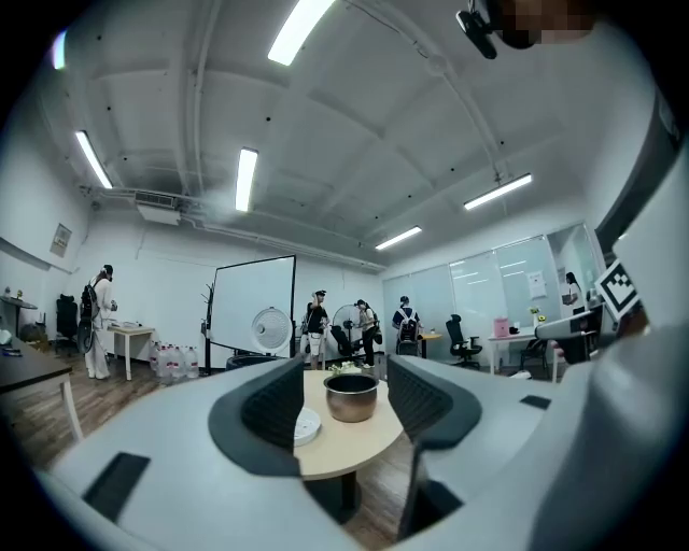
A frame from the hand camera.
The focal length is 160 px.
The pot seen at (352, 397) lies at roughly 0.496 metres from the camera.
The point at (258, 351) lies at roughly 1.255 metres from the camera.
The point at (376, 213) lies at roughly 3.973 metres from the camera.
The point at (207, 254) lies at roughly 2.739 metres from the camera.
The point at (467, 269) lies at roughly 3.117 metres from the camera.
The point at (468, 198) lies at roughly 2.948 metres from the camera.
